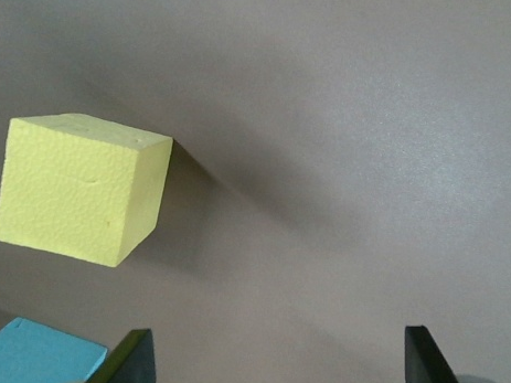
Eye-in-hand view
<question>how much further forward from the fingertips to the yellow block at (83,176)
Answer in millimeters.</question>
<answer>45</answer>
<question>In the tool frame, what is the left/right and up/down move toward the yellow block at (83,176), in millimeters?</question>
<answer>95 to the left, 56 up</answer>
